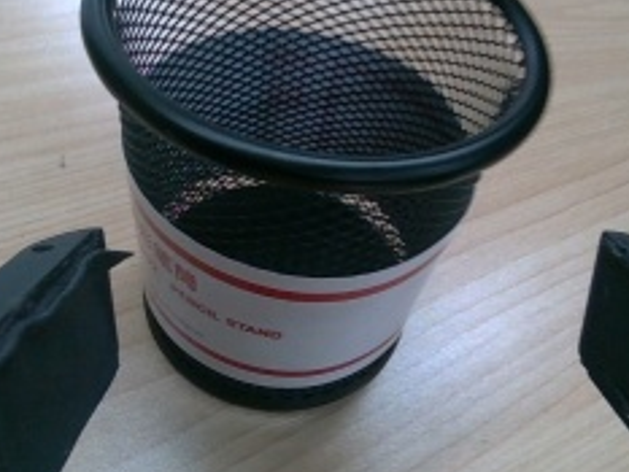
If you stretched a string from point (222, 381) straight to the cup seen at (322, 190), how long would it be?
0.083 m or so.

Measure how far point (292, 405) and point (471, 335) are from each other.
Roughly 0.065 m.

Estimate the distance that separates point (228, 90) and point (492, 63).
It's about 0.062 m.

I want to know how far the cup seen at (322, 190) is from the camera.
Close to 0.093 m.

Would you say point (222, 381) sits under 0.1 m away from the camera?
No.

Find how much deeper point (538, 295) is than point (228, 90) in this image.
0.059 m, approximately.

